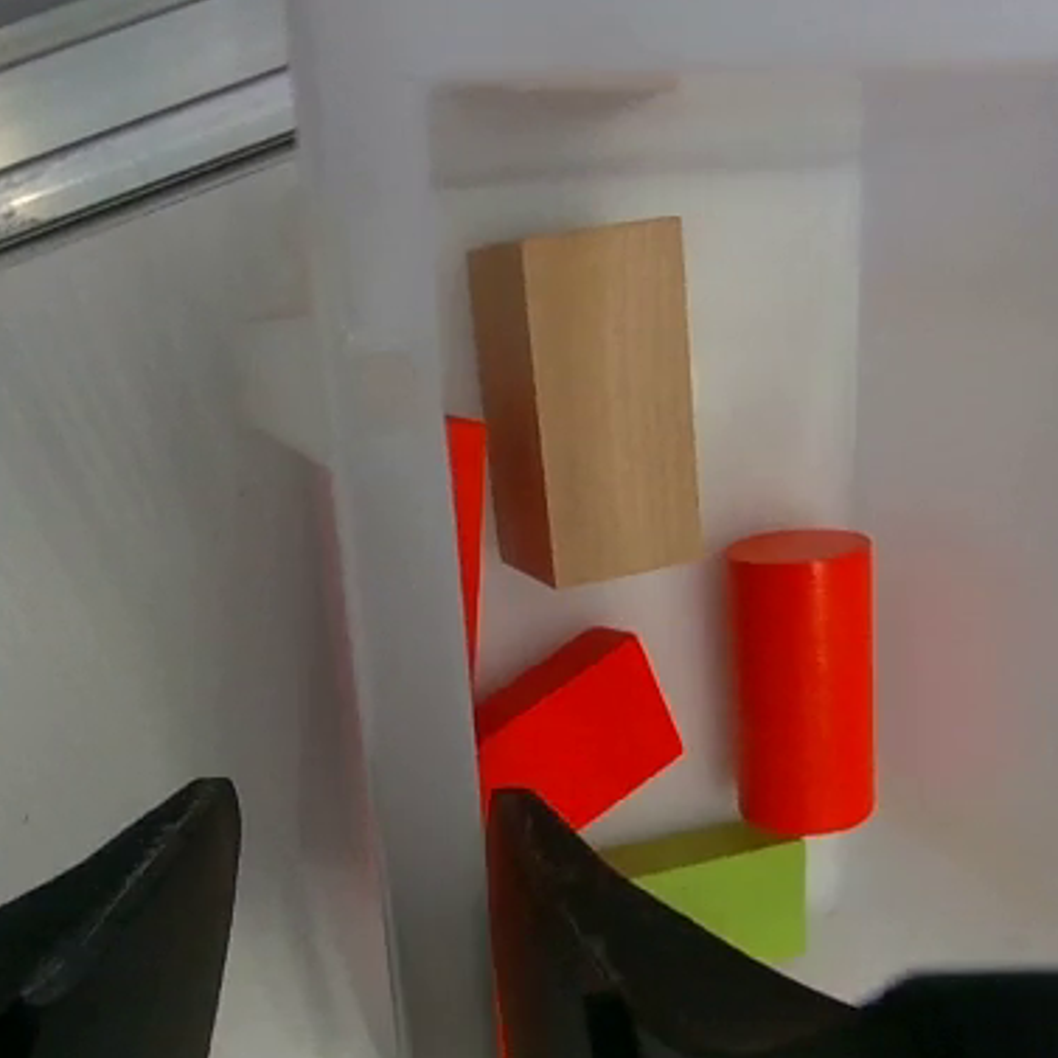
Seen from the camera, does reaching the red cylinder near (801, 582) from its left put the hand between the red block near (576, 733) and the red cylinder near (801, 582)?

Yes.

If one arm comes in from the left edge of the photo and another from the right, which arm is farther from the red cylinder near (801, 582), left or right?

Left.

